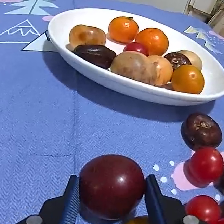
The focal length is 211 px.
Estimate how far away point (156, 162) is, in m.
0.174
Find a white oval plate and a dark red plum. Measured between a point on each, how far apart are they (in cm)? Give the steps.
White oval plate: pixel (213, 69), depth ≈ 28.9 cm
Dark red plum: pixel (111, 185), depth ≈ 11.0 cm
Offset in the image plane ≈ 20.1 cm
Depth offset = 28.9 − 11.0 = 17.9 cm
Total distance = √(offset in the image plane² + depth offset²) = √(20.1² + 17.9²) = 26.9 cm
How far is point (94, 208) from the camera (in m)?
0.114
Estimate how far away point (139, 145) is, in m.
0.182
